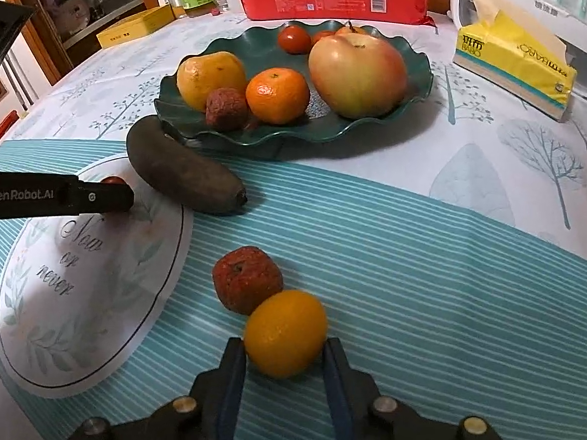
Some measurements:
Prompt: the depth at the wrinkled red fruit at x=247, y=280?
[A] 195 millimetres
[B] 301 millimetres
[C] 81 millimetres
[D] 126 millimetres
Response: D

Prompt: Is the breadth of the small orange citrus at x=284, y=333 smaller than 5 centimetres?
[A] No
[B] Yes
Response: B

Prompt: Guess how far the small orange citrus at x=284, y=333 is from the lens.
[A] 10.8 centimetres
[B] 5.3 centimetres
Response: A

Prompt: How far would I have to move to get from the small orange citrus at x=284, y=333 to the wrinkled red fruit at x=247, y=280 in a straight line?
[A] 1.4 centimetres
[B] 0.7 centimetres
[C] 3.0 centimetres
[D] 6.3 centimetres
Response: C

